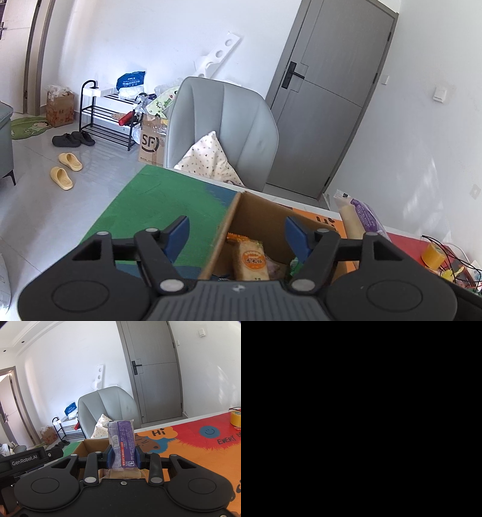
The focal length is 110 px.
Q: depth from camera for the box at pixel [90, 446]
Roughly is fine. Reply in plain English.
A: From the viewpoint of this photo, the box at pixel [90, 446] is 32 centimeters away.
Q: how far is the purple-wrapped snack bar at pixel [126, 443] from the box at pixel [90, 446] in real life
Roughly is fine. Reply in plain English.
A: Straight-line distance, the box at pixel [90, 446] to the purple-wrapped snack bar at pixel [126, 443]: 22 centimeters.
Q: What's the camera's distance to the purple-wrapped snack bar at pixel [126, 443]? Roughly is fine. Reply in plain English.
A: The camera sees the purple-wrapped snack bar at pixel [126, 443] at a depth of 13 centimeters.
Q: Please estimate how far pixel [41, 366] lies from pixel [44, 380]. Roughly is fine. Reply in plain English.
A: distance from pixel [41, 366] to pixel [44, 380] is roughly 34 centimeters
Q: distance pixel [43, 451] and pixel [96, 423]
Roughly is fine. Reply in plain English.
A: A straight line from pixel [43, 451] to pixel [96, 423] would be 75 centimeters long.
